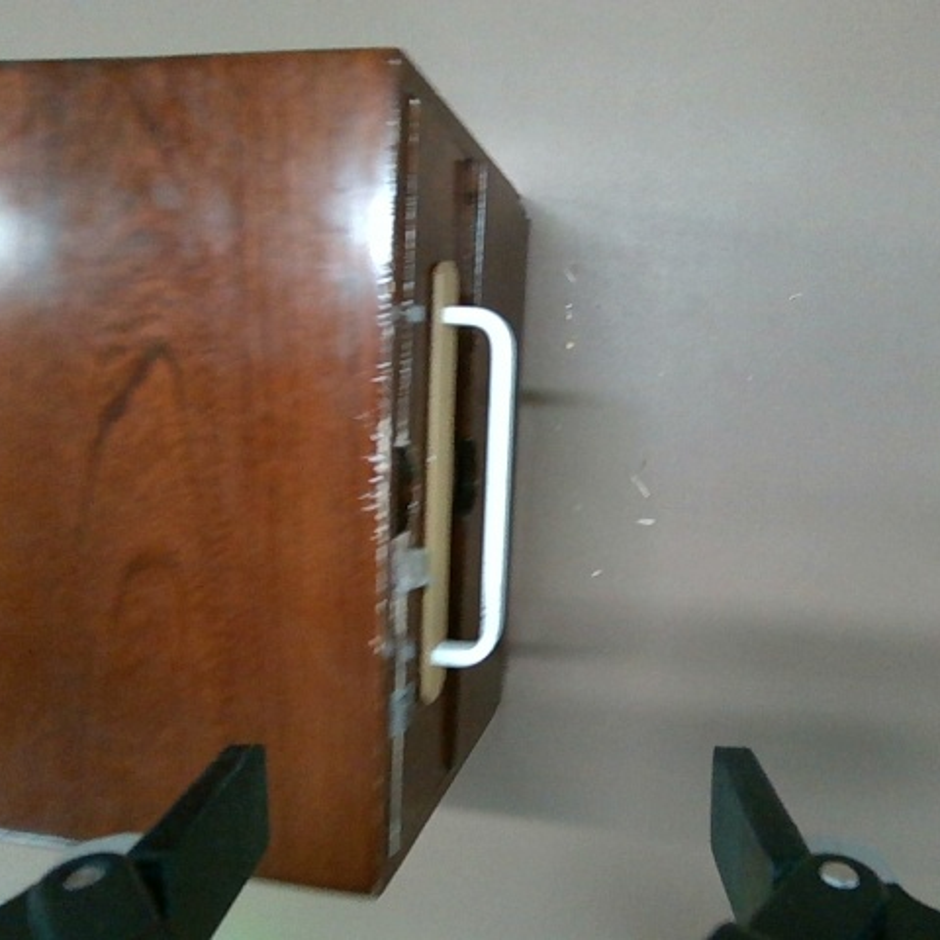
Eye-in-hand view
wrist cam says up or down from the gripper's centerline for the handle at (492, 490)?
up
